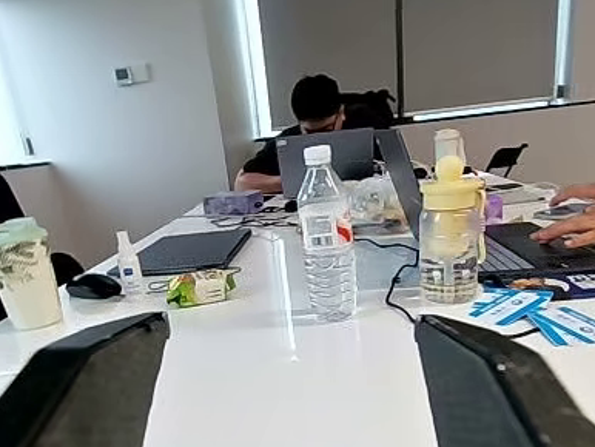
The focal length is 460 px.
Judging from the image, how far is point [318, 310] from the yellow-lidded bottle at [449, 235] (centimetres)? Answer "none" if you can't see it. 19.5cm.
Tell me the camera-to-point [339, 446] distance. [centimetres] 35.1cm.
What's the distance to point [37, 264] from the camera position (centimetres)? 68.5cm.
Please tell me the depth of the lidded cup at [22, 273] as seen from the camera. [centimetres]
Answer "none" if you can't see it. 67.3cm.
